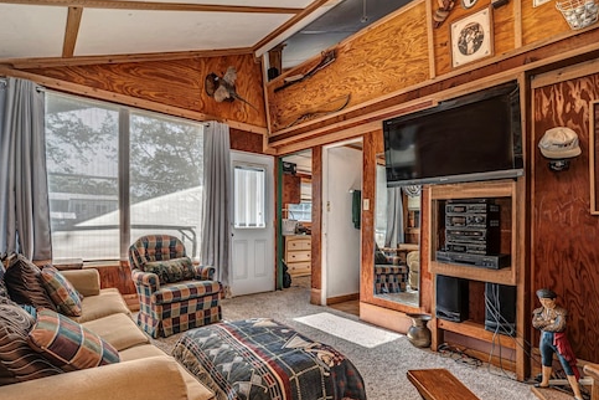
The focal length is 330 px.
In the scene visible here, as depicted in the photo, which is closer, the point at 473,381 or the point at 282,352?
the point at 282,352

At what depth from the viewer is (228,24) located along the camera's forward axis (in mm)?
3647

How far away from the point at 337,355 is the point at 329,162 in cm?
307

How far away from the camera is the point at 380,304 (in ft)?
11.8

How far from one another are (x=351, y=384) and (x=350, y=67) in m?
3.21

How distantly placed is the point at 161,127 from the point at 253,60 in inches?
69.3

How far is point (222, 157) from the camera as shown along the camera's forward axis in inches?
173

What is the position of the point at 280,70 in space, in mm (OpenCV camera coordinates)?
(-291, -1818, 4827)

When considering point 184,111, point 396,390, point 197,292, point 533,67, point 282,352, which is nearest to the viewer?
point 282,352

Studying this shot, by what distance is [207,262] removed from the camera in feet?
13.7

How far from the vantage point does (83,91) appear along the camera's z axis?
340 centimetres

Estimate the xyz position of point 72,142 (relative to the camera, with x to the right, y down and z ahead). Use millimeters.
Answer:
(-2435, -615, 3386)

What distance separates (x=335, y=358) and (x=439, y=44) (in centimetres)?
272

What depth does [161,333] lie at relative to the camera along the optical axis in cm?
281

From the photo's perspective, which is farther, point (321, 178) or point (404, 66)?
point (321, 178)

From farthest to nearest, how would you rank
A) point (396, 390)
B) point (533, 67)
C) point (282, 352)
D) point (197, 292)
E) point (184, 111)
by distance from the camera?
point (184, 111)
point (197, 292)
point (533, 67)
point (396, 390)
point (282, 352)

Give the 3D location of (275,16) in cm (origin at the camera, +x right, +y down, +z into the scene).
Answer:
(-28, -201, 380)

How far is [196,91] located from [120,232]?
2039 mm

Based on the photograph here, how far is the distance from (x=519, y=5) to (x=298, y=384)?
2.90 m

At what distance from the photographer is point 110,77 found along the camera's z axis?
3611mm

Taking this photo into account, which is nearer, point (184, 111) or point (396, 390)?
point (396, 390)

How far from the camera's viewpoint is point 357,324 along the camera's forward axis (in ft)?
11.6

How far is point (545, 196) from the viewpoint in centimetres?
261
